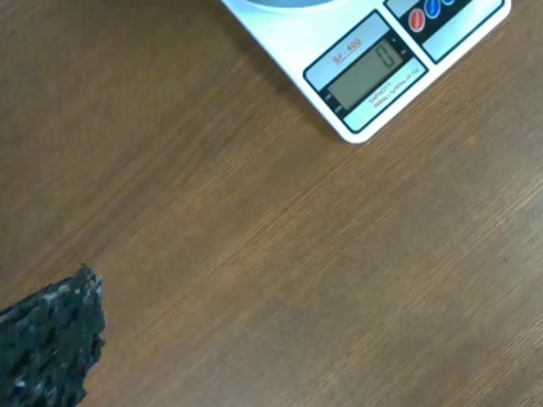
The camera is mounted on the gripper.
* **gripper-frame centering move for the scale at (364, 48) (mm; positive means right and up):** (+16, -24)
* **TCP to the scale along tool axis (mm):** 256
